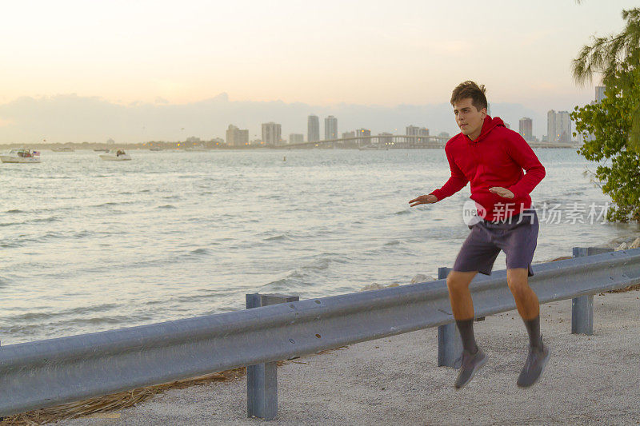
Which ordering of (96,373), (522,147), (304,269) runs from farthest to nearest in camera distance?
(304,269), (522,147), (96,373)

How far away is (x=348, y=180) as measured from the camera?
67125 millimetres

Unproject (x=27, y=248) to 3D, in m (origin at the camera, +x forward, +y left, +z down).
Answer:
(21.25, 8.87, 1.07)

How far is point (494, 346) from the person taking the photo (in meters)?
5.77

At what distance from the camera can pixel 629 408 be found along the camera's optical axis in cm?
421

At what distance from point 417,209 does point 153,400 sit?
2840 centimetres

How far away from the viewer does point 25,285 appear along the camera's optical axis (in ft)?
46.3

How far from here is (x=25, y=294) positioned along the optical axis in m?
13.1

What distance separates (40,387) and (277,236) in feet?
62.6

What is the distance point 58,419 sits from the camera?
4.19m

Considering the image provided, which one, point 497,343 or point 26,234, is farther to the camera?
point 26,234

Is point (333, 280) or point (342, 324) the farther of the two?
point (333, 280)

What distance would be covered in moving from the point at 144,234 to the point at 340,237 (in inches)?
281

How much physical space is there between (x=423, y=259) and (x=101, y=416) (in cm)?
1293

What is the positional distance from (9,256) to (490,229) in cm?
1795

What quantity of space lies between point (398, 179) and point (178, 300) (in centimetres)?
5884

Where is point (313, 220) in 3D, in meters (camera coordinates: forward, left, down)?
(28.06, 0.27, 0.32)

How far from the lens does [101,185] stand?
206 ft

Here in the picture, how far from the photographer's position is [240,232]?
23906 mm

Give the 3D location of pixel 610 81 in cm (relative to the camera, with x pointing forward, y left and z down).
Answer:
(1725, -714, -325)

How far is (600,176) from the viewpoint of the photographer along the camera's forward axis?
59.9 feet

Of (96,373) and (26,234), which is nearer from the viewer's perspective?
(96,373)

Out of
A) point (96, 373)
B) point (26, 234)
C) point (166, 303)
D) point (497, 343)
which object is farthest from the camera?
point (26, 234)
